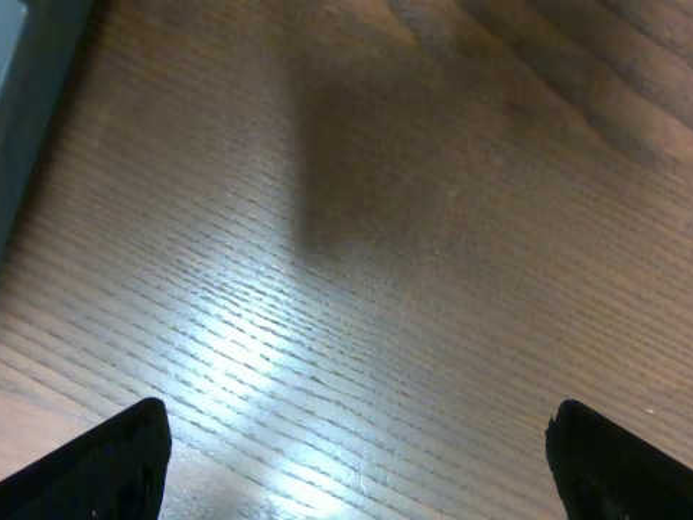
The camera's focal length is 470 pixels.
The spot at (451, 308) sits seven inches from the camera.
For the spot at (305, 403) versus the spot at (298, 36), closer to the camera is the spot at (298, 36).
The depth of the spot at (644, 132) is six inches.
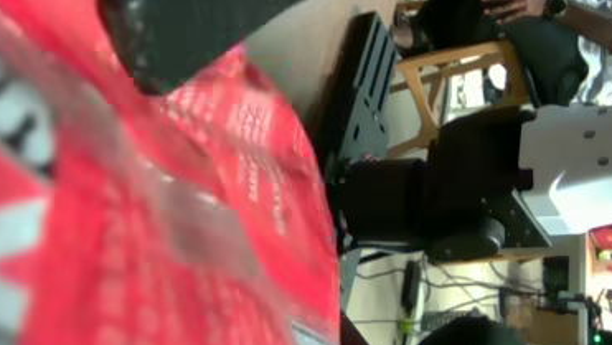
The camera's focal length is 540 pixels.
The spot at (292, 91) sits seventeen inches from the camera.
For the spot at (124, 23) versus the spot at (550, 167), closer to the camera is the spot at (124, 23).
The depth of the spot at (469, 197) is thirteen inches.
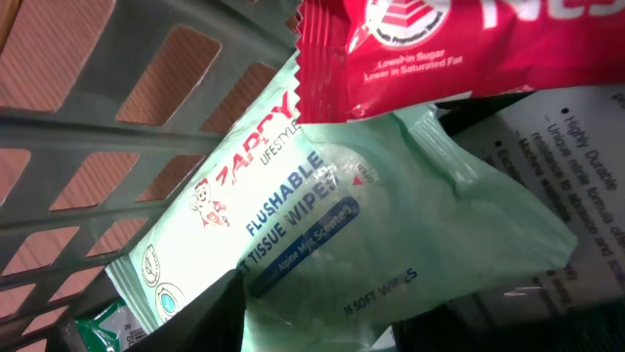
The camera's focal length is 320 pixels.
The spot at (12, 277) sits four inches from the camera.
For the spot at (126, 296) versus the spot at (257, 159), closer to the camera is the spot at (257, 159).
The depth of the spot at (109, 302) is six inches.
